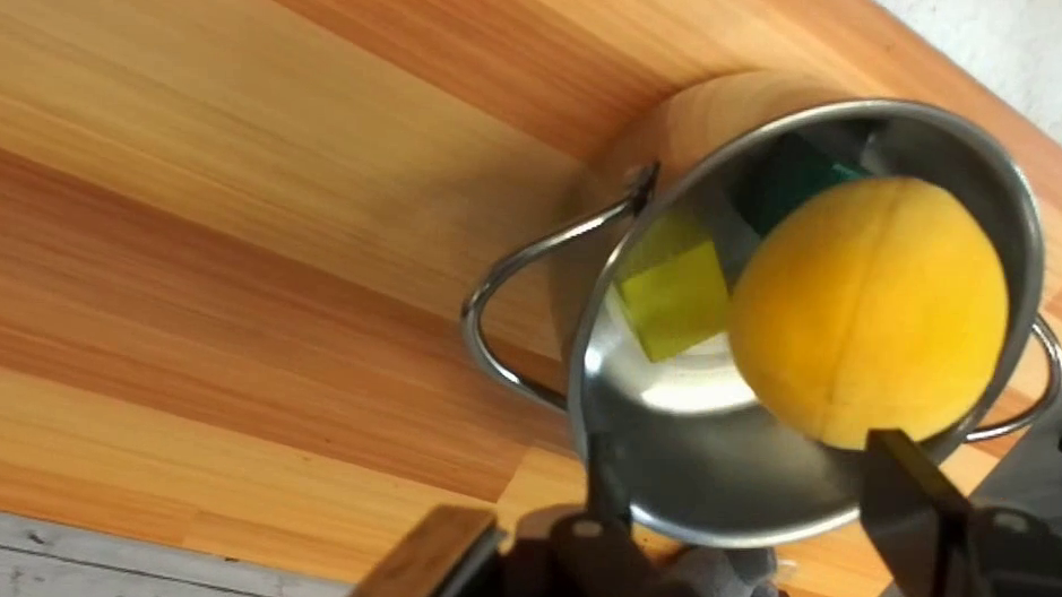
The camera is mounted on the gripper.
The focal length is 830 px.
Input: What would you say the width of the yellow block near (x=675, y=301) is? Give it in centimeters. Just the number.
Output: 3
Input: Can you tell how far the yellow block near (x=675, y=301) is from the camera? Give it in centimeters. Just the number.
Output: 24
Input: Report the depth value at the dark green block near (x=795, y=181). Give it in centimeters. Just the number.
Output: 24
